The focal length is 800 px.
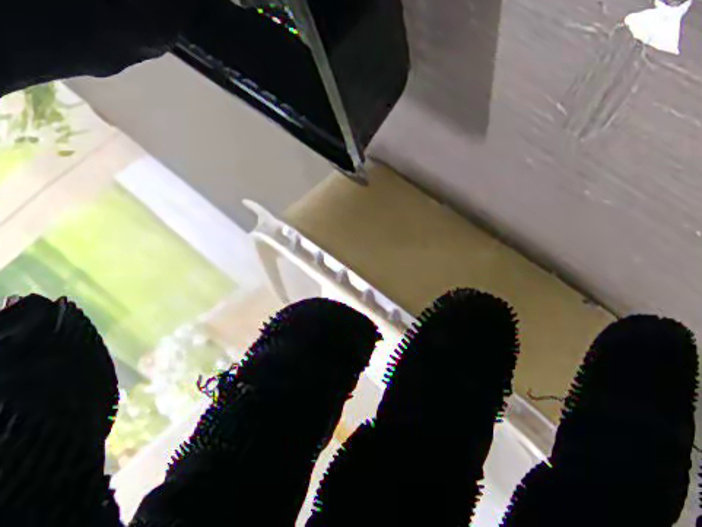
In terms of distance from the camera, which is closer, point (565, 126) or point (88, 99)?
point (565, 126)

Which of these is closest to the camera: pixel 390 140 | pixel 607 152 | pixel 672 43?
pixel 672 43

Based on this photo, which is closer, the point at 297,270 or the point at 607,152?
the point at 607,152

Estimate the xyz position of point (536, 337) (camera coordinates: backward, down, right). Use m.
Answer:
(-0.295, 0.026, 0.064)

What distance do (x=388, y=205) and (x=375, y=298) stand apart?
0.144ft

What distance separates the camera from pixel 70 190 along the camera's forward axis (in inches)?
25.24

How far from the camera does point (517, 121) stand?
0.25 metres

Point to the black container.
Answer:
[311, 9]

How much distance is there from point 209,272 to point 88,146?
0.590 ft

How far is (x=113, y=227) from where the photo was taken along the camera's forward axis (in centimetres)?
61.8

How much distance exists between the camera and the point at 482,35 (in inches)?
8.83

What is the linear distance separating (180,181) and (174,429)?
0.700ft

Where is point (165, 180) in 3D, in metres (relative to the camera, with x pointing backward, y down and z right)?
(-0.639, -0.068, -0.153)

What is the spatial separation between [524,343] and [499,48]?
11.3 cm

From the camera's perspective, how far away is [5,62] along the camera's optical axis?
0.14 m

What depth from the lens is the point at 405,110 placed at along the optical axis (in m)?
0.29

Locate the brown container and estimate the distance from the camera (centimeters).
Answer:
(428,248), 31.4 centimeters

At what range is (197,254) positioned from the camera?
598mm

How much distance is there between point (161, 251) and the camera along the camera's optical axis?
0.60m
